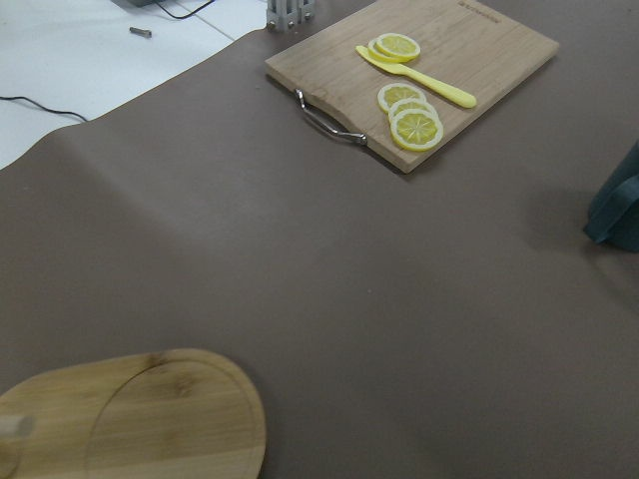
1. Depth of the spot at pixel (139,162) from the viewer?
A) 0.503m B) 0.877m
A) 0.503m
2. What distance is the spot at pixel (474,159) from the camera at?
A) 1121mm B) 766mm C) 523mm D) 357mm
C) 523mm
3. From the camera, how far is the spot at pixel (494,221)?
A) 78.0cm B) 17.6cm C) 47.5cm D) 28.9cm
C) 47.5cm
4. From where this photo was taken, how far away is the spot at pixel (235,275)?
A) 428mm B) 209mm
A) 428mm
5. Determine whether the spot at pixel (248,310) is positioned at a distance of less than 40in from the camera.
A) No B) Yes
B) Yes
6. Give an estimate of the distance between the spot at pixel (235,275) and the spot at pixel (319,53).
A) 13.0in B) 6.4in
A) 13.0in
